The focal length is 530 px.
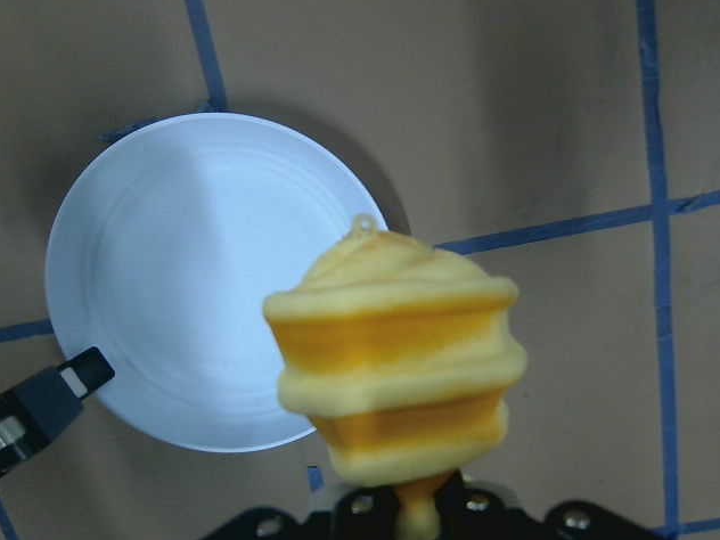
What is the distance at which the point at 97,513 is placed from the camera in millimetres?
391

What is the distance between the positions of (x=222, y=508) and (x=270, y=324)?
1.083ft

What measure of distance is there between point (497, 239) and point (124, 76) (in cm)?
24.0

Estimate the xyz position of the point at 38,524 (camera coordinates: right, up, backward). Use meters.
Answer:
(-0.240, -0.190, -0.395)

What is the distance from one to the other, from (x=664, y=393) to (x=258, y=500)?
0.29 metres

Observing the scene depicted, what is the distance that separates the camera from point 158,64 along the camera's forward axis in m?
0.30

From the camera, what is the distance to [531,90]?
0.30 m

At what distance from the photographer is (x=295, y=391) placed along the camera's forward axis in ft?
0.35

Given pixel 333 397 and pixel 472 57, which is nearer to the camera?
pixel 333 397

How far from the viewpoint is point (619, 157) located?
0.31 metres

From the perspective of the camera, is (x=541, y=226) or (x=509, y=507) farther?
(x=541, y=226)

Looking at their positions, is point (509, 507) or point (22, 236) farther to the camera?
point (22, 236)

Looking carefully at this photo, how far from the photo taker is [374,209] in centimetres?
29.8

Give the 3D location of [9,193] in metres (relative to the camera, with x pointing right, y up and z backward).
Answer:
(-0.217, 0.048, -0.327)

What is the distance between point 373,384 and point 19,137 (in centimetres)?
31.6

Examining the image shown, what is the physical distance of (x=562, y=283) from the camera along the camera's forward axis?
32.9cm

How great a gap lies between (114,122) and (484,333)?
0.941 feet

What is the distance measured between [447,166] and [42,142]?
24.3 cm

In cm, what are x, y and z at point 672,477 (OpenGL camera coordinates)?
(22.0, -14.7, -36.6)

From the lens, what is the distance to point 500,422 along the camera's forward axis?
0.357 ft

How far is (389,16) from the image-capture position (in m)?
0.29

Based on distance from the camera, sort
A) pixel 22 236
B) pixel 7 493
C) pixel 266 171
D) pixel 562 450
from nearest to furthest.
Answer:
1. pixel 266 171
2. pixel 22 236
3. pixel 562 450
4. pixel 7 493

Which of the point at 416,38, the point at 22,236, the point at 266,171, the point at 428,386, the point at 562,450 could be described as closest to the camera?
the point at 428,386
